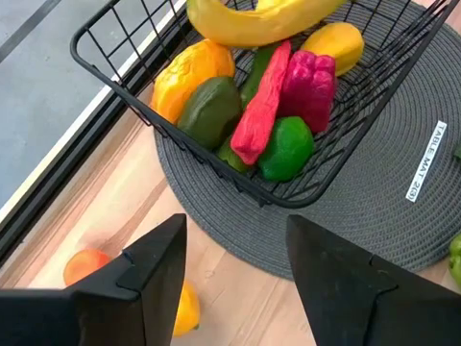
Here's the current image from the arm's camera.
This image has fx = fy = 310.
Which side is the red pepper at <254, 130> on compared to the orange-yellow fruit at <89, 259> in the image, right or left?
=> Right
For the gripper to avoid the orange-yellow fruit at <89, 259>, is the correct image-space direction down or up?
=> Up
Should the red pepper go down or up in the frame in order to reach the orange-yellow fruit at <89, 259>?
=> Down
